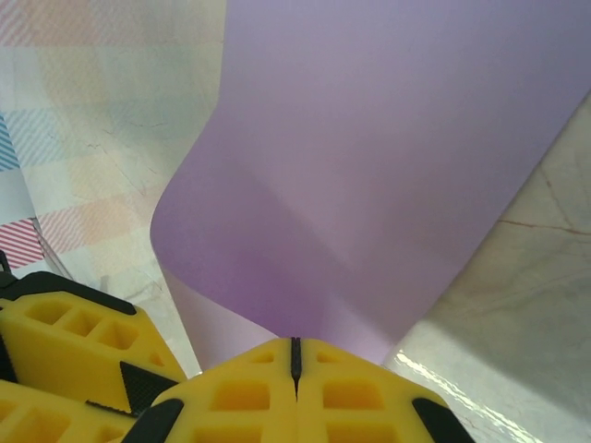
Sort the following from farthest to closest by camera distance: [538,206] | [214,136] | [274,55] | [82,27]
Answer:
[82,27] > [214,136] > [274,55] > [538,206]

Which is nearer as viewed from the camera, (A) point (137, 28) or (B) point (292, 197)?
(B) point (292, 197)

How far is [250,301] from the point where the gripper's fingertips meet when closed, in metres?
0.071

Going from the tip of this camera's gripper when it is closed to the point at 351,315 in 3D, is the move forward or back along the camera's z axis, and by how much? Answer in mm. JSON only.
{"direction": "forward", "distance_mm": 24}

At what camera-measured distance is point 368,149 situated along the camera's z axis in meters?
0.092

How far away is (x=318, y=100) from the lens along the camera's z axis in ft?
0.325

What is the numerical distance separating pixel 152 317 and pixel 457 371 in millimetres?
240

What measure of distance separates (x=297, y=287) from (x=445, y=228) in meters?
0.063

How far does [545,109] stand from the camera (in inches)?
2.51

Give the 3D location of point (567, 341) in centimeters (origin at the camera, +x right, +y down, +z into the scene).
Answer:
(5.6, 2.4, 7.3)

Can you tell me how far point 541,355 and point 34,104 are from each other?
415mm

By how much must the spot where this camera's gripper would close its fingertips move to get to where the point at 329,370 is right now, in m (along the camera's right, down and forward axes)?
(0.006, -0.005, -0.020)

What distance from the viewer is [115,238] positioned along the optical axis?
28.3 centimetres

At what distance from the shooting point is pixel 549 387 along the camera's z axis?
0.079 metres

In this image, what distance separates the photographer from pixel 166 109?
0.526 ft

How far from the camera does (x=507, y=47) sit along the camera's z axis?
0.212ft

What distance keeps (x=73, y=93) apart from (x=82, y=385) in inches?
8.31

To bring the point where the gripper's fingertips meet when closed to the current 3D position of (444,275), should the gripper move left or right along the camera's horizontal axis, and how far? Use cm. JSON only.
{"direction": "right", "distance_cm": 3.6}

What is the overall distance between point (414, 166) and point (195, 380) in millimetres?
66

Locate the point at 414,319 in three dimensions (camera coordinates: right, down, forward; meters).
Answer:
(0.034, 0.027, 0.099)

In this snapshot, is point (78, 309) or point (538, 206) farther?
point (78, 309)

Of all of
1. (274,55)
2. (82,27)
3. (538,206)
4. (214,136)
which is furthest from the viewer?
(82,27)

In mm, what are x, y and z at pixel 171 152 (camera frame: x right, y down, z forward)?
(-56, -33, 170)

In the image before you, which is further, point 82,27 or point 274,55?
point 82,27

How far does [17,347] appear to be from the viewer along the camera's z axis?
0.359 feet

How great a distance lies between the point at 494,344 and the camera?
0.085 metres

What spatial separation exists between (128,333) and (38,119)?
324 mm
